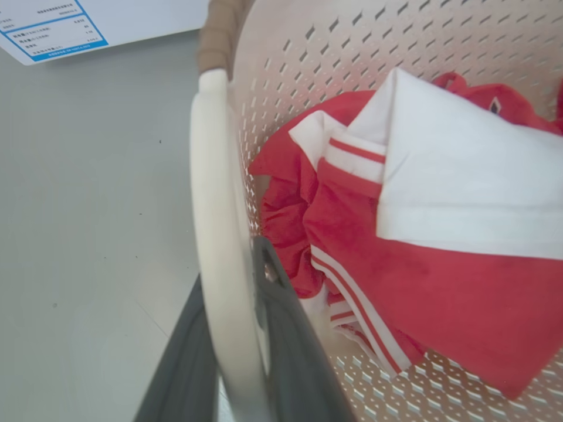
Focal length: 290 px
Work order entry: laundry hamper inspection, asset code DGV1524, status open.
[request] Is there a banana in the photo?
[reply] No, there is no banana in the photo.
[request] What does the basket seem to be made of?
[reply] The basket seems to be made of plastic.
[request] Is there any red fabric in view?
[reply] Yes, there is red fabric in view.
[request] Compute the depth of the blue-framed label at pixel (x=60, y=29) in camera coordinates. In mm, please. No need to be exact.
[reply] About 154 mm.
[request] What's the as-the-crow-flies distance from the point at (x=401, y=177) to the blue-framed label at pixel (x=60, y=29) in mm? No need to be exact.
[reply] About 214 mm.
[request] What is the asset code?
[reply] The asset code is DGV1524.
